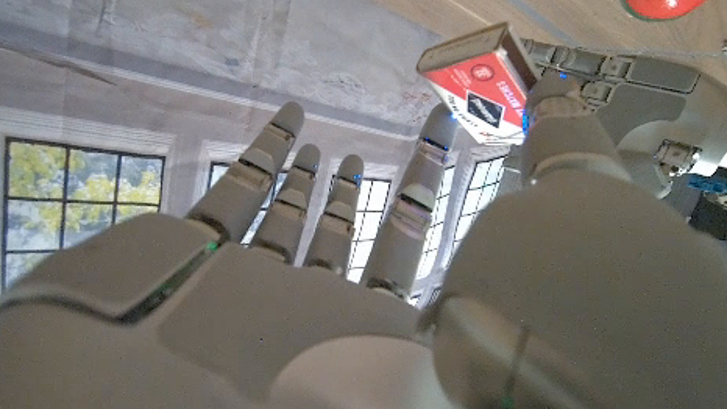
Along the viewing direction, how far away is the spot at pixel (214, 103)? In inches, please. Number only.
19.5
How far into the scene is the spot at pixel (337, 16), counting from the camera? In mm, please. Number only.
583
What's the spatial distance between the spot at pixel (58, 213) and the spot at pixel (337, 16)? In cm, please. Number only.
49.2
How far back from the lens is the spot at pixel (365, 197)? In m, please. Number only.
0.756
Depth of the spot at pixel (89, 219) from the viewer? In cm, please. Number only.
45.0
